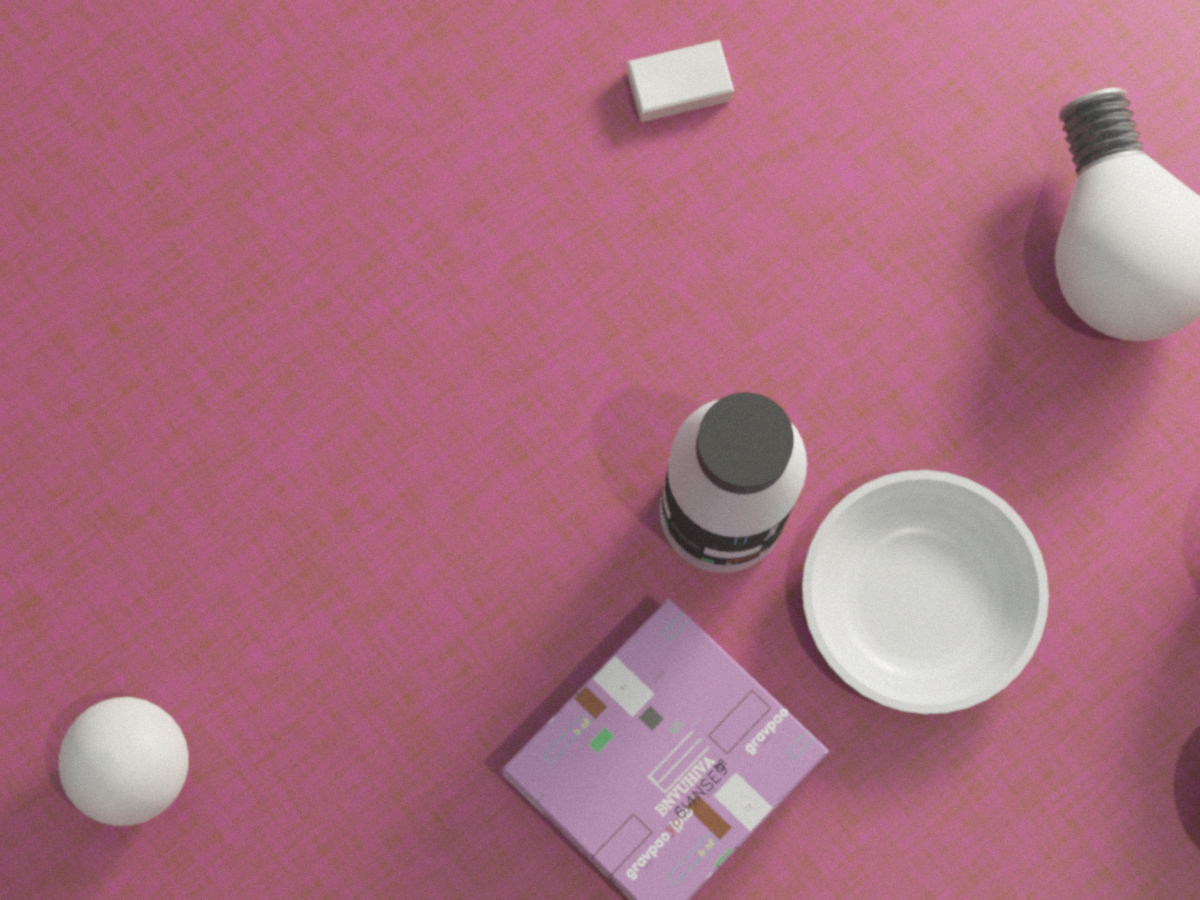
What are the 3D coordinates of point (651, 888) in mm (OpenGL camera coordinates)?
(17, -146, -814)

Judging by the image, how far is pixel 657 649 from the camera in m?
0.832

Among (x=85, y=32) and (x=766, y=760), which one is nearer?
(x=766, y=760)

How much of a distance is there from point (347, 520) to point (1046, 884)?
27.4 cm

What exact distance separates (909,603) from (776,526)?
7.9 centimetres

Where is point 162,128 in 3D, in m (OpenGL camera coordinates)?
(-0.160, 0.118, -0.897)

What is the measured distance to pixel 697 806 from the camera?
0.820 m

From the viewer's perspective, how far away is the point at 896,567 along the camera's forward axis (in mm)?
861

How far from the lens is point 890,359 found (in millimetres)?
882

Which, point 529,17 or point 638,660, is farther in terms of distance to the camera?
point 529,17

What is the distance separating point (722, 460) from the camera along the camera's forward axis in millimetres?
756

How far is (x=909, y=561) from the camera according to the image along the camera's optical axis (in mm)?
861

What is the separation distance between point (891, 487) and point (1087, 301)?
93 millimetres

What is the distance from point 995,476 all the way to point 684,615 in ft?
0.418

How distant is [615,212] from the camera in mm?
892

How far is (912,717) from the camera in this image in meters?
0.853

